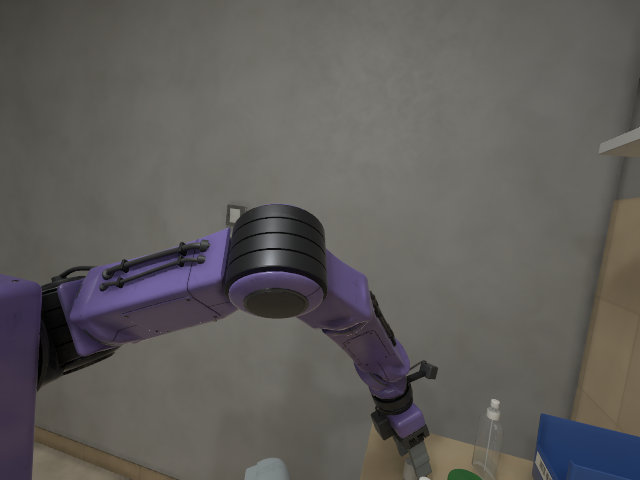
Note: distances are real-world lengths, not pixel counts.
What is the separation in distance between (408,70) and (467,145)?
334 mm

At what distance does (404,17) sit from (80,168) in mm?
1538

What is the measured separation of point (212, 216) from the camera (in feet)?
4.759

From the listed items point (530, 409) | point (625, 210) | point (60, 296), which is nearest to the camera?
point (60, 296)

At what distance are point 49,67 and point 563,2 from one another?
211.5 centimetres

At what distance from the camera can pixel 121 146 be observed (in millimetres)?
1557

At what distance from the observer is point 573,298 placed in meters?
1.113

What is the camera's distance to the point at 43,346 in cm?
33.3

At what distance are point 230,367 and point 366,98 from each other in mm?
1200

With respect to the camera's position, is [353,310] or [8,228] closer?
[353,310]

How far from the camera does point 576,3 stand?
1.070 metres

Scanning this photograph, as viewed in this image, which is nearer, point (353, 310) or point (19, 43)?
point (353, 310)

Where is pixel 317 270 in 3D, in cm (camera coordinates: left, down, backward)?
(0.2, 2.6, -29.8)

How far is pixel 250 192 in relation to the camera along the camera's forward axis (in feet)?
4.588

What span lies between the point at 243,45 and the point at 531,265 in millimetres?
1332

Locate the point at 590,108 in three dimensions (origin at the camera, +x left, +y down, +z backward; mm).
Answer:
(-836, -407, -1074)

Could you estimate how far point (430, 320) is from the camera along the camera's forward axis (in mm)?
1236

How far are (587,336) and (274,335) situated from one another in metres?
1.079

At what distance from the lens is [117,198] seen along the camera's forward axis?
1578 mm

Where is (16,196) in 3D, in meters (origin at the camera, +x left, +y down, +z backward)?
(1.524, -0.218, -1.745)

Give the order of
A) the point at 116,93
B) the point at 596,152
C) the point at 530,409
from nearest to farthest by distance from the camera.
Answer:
the point at 596,152 → the point at 530,409 → the point at 116,93

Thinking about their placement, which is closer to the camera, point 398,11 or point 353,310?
point 353,310

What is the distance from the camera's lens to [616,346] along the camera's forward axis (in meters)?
0.951
